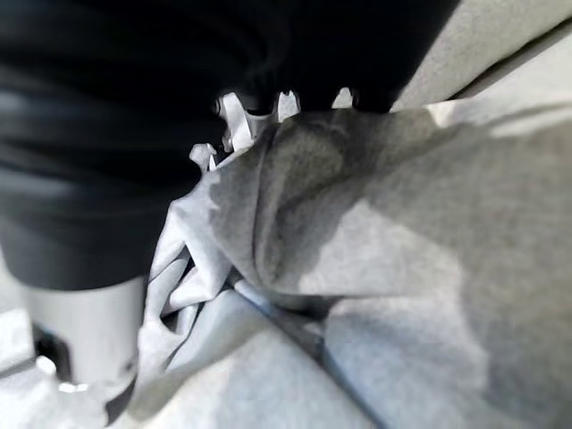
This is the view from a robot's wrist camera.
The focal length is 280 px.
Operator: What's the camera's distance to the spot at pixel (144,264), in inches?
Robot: 2.6
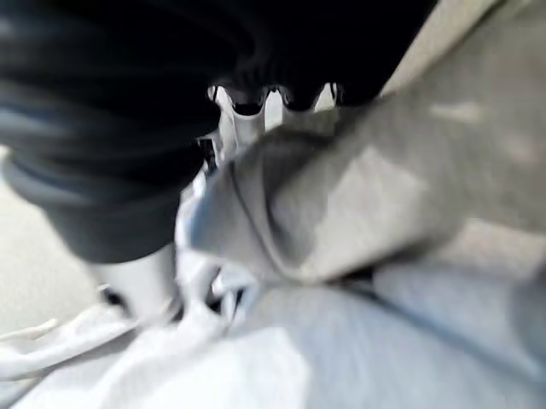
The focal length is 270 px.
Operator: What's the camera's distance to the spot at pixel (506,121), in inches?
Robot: 3.2
